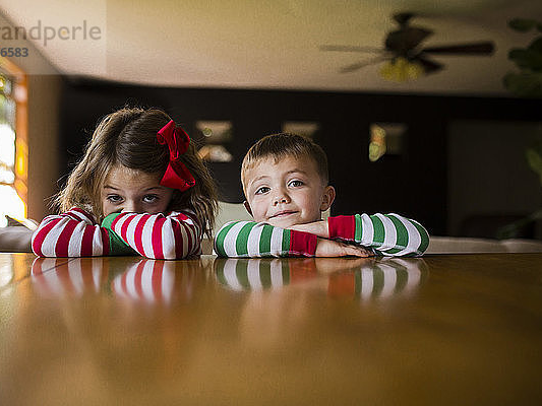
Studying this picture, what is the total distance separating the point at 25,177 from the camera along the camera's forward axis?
160 inches

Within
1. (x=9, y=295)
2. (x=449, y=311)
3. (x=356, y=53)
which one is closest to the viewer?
(x=449, y=311)

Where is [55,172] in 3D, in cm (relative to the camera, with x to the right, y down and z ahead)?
(-216, -31, 487)

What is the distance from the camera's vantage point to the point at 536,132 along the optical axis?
6407 millimetres

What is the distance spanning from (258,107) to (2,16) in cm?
283

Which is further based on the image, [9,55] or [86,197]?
[9,55]

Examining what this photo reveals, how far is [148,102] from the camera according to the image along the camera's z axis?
541 centimetres

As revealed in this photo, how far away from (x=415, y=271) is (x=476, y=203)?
6.34m

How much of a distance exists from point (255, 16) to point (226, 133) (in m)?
2.11

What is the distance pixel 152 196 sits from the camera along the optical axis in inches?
35.1

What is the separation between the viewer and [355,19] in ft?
12.4

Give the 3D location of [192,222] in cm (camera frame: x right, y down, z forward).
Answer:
(-13, 3, 82)

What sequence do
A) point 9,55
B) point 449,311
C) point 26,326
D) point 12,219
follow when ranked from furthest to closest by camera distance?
point 9,55 > point 12,219 > point 449,311 > point 26,326

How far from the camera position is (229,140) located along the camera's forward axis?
5657 millimetres

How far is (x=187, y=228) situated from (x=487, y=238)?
18.9ft

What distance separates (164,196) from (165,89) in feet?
16.0

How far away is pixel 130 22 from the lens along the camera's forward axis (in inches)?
147

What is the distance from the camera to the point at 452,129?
20.3 ft

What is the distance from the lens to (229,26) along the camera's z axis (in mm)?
3870

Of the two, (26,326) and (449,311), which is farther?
(449,311)

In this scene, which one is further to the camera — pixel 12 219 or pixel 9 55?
pixel 9 55

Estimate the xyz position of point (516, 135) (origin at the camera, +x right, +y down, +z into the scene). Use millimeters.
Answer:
(3144, -868, 6397)

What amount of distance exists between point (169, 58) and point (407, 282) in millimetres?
4566
